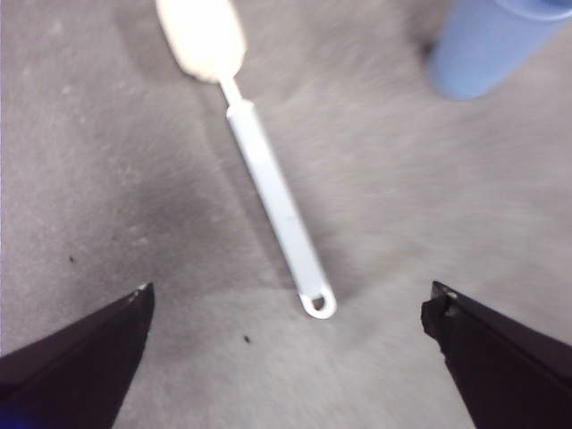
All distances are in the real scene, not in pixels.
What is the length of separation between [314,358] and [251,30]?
281 millimetres

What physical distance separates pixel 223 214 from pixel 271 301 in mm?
72

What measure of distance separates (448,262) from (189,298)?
0.615ft

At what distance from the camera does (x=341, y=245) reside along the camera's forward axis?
11.64 inches

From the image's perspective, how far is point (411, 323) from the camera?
28.0 centimetres

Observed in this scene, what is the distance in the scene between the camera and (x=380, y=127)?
0.341 metres

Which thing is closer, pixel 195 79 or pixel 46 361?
pixel 46 361

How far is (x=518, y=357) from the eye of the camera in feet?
0.246

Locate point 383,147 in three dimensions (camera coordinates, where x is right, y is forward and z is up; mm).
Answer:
(75, 333, 56)

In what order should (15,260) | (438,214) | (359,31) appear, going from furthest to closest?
(359,31)
(438,214)
(15,260)

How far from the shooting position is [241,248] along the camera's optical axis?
11.23 inches

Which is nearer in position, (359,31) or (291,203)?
(291,203)

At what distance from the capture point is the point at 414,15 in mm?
400

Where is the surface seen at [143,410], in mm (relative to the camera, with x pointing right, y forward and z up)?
(-19, 52, -25)

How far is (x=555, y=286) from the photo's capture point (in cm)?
30.6

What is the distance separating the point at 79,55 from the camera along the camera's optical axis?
12.88 inches

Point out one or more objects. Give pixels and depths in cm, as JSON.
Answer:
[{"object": "table", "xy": [107, 178], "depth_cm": 29.1}, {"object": "cup brush", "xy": [268, 192], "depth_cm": 28.9}]

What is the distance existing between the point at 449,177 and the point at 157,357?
0.254 m
